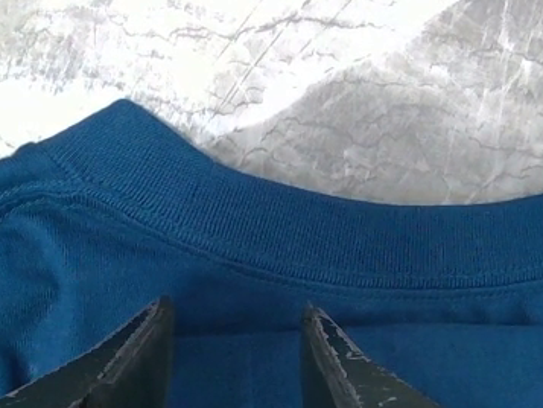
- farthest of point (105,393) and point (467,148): point (467,148)
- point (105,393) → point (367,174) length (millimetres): 98
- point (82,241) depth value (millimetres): 149
